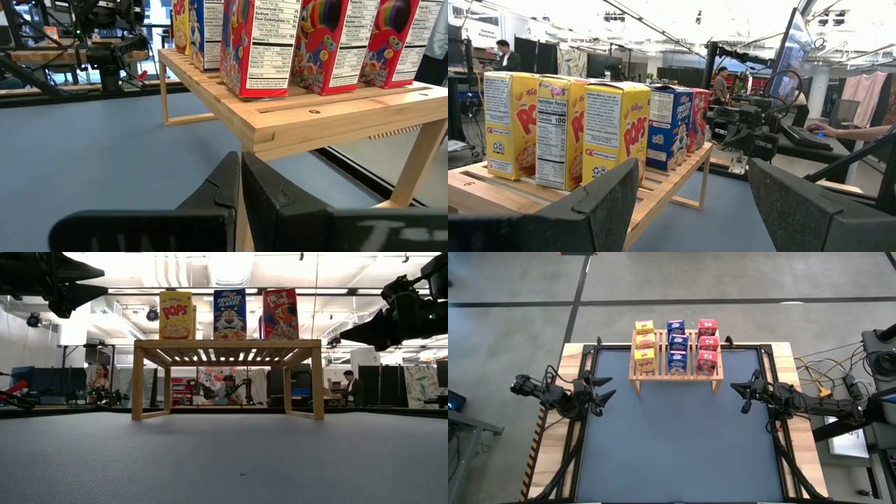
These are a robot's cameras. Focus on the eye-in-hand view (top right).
Q1. How far does the yellow boxes near [563, 126] sit to either side of the jaws?
A1. 12.2 centimetres left to line up with the yellow boxes near [563, 126].

Q2. Approach-axis distance from fingertips to the yellow boxes near [563, 126], please.
A2. Roughly 11.8 centimetres ahead of the tips.

